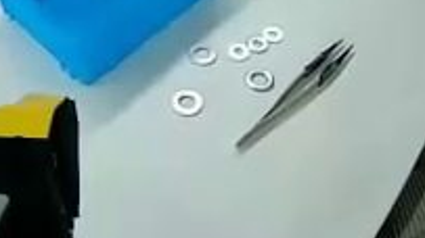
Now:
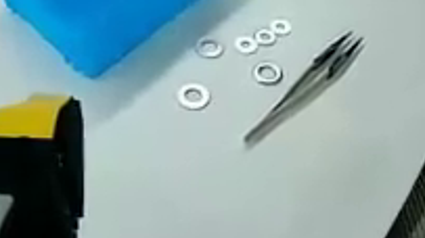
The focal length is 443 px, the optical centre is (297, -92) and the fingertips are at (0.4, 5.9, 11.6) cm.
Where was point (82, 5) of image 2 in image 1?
[77, 11]
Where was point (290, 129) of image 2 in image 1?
[281, 135]
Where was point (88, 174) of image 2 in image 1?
[84, 175]
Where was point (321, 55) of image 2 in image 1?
[312, 62]
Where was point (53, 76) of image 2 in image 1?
[49, 81]
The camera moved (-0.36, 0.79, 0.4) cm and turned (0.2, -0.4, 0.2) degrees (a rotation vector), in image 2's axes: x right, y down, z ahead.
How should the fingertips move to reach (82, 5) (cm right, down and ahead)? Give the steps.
Same point in image 1: (77, 11)
Lens distortion: too large to triangulate
Depth by eye: about 29.2 cm
Right of the camera: about -15.8 cm
Down from the camera: about 7.1 cm
Offset = (right, down, depth) - fingertips = (-15.8, 7.1, 29.2) - (0.4, 5.9, 11.6) = (-16.2, 1.2, 17.6) cm
Between the fingers? no
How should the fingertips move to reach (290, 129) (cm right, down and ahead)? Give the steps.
Same point in image 1: (281, 135)
Lens distortion: too large to triangulate
Depth by eye: about 23.6 cm
Right of the camera: about -0.4 cm
Down from the camera: about 13.0 cm
Offset = (right, down, depth) - fingertips = (-0.4, 13.0, 23.6) - (0.4, 5.9, 11.6) = (-0.8, 7.1, 12.0) cm
Between the fingers? no
